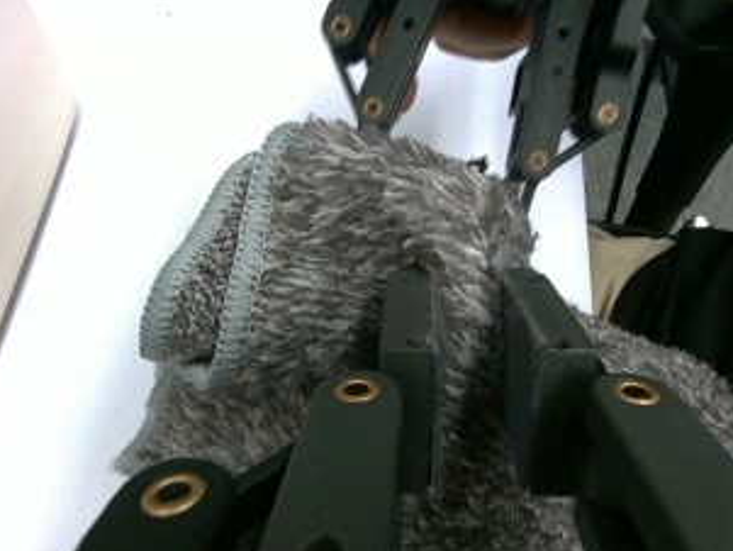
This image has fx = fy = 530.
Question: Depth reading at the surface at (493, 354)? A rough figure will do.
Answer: It's 0.09 meters away.

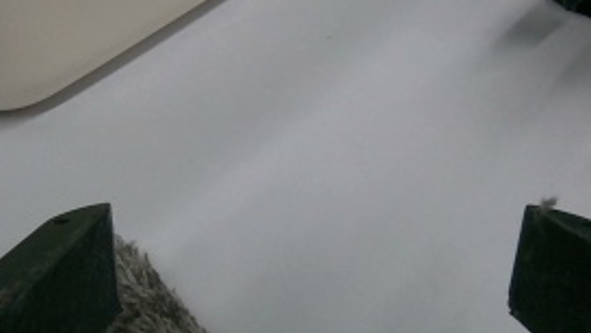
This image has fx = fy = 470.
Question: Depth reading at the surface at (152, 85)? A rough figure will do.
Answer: It's 0.23 meters away.

